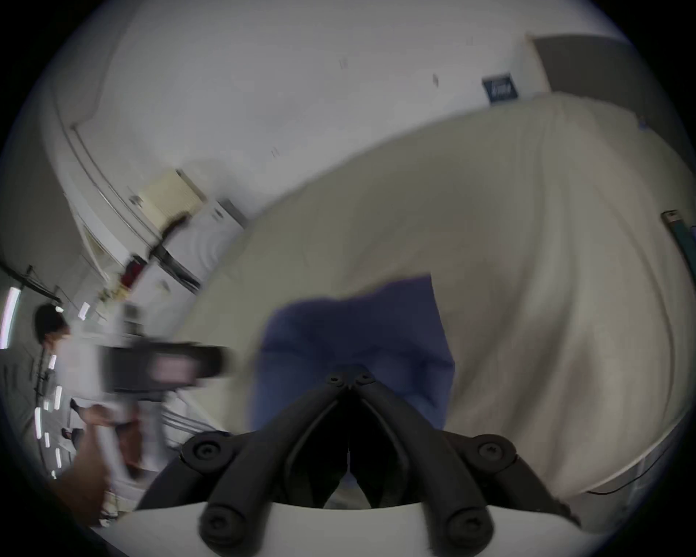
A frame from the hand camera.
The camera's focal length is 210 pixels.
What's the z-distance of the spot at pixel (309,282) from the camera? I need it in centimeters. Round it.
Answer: 35 cm
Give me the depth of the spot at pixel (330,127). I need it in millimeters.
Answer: 922 mm
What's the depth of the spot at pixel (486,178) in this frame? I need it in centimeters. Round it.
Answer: 26 cm
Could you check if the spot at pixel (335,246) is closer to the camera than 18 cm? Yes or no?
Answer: no
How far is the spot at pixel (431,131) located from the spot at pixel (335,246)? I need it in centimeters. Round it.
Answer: 53 cm
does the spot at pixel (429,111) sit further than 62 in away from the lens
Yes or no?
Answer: no
